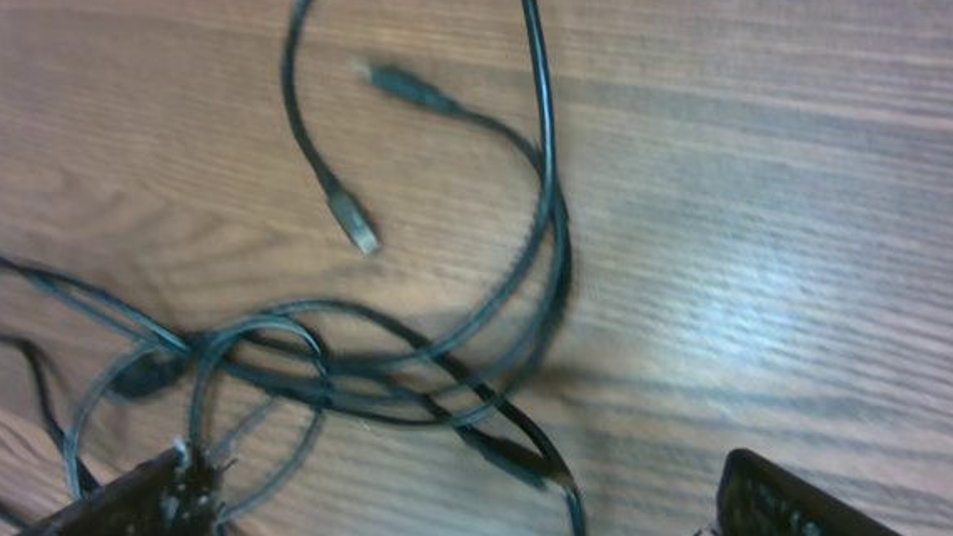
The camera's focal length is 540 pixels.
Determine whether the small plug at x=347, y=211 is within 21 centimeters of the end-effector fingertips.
yes
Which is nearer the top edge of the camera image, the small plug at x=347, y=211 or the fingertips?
the small plug at x=347, y=211
